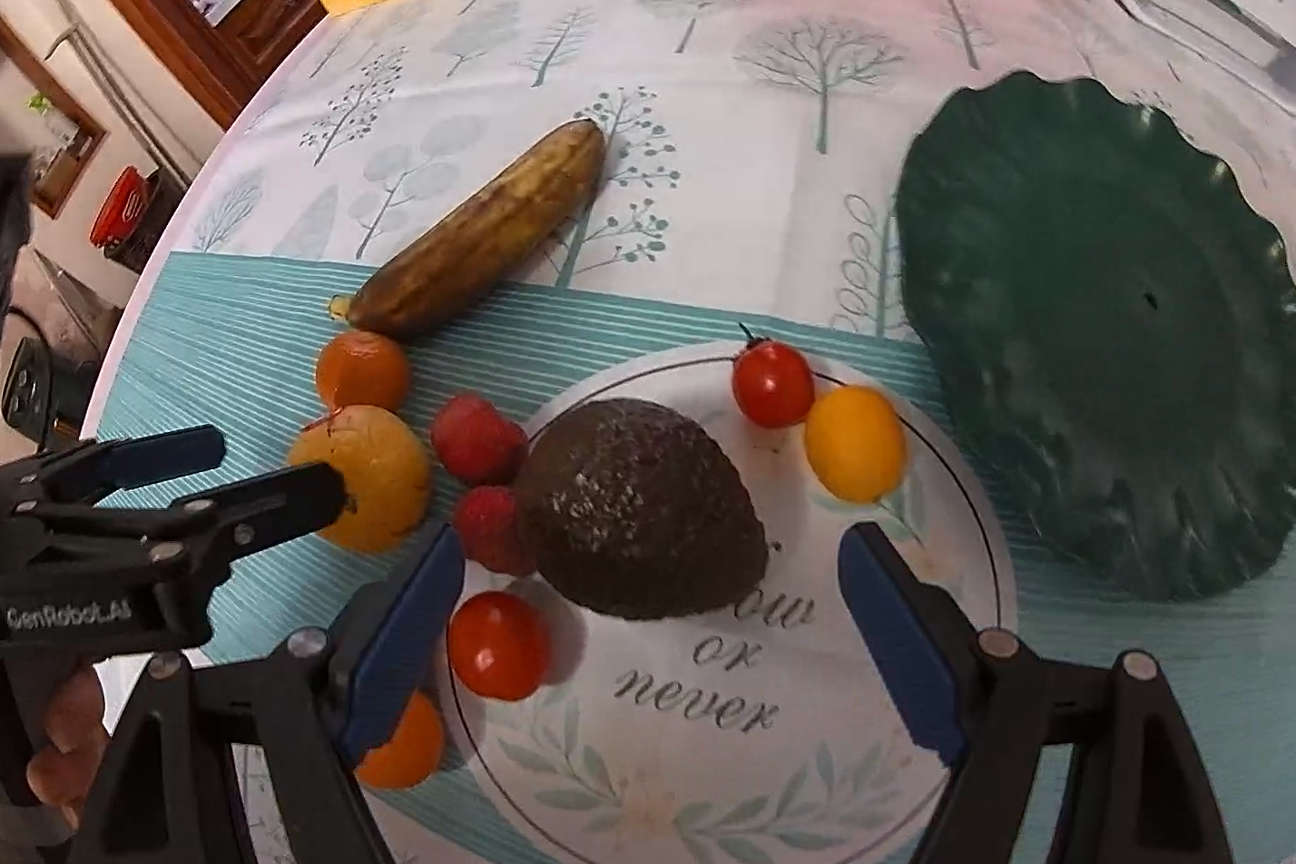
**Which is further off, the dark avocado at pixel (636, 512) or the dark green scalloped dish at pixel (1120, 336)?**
the dark green scalloped dish

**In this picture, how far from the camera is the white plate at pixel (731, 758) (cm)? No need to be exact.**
15 centimeters

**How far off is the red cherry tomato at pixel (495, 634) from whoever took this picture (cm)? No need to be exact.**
15 centimeters

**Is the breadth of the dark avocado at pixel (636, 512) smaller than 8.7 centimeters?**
yep

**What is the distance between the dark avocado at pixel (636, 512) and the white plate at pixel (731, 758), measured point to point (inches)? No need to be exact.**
4 inches

